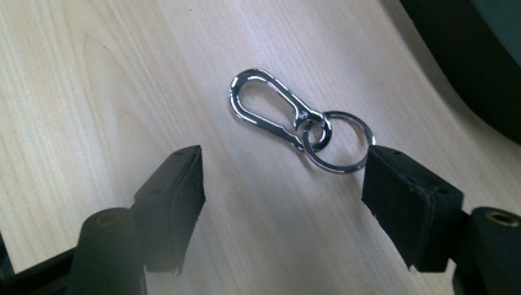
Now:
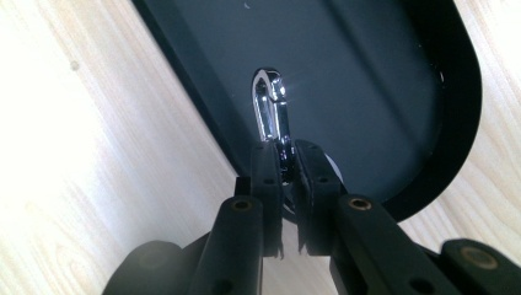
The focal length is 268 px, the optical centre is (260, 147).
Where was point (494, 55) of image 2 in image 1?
out of view
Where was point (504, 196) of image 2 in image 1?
out of view
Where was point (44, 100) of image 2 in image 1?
out of view
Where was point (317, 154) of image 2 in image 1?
on the gripper
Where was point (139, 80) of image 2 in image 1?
out of view
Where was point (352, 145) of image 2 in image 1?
out of view
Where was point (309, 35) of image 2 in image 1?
out of view
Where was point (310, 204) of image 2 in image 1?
on the gripper
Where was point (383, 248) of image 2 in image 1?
on the gripper
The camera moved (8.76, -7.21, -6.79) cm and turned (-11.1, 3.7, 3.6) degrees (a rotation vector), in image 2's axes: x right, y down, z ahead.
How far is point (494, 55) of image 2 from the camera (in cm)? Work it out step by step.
Same point in image 1: out of view, so can't triangulate
Depth: about 18.0 cm
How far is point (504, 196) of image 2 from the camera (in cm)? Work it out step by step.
Same point in image 1: out of view, so can't triangulate
Depth: about 19.2 cm
